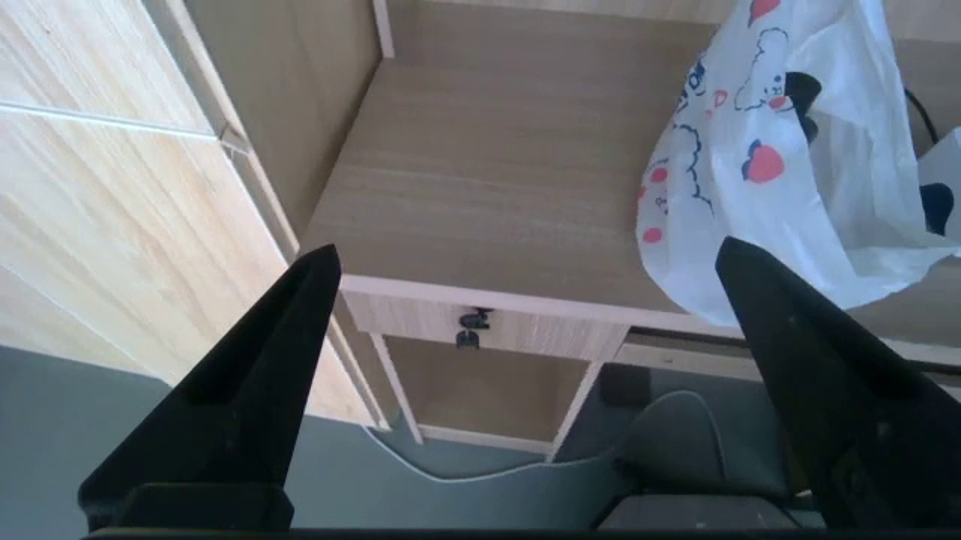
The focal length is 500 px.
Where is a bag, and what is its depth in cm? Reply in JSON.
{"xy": [781, 150], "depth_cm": 34.1}
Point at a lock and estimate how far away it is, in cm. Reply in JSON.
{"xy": [473, 321], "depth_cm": 48.1}
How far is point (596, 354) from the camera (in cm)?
55.1
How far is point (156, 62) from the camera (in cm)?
33.8
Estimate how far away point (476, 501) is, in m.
1.008
